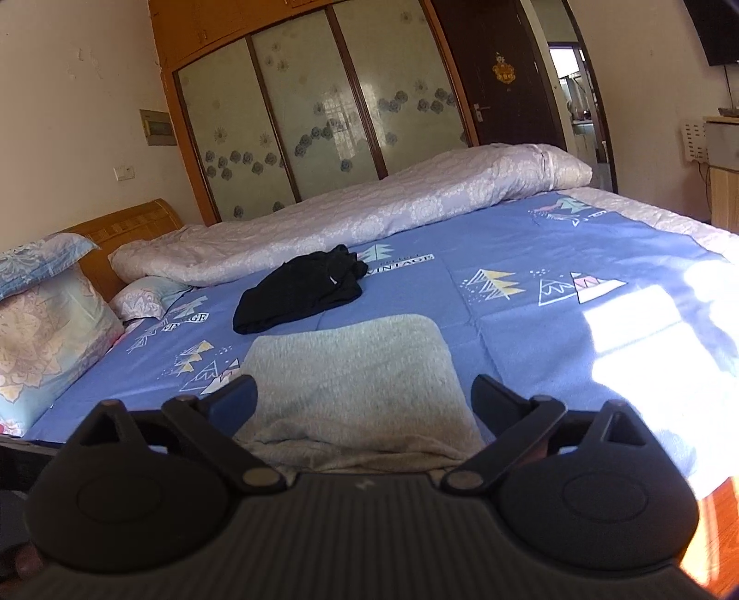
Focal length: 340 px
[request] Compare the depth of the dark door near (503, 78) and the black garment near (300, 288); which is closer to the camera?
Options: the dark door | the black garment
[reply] the black garment
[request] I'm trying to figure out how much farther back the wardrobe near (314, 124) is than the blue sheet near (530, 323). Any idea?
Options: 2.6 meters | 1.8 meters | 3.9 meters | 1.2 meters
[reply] 1.8 meters
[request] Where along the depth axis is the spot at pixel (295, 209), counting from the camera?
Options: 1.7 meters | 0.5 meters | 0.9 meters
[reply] 1.7 meters
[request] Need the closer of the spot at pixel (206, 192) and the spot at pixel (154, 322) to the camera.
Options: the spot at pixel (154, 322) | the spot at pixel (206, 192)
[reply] the spot at pixel (154, 322)
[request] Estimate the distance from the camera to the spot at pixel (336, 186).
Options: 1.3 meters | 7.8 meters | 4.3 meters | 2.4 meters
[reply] 2.4 meters
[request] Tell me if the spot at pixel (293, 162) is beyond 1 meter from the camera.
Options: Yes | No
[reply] Yes
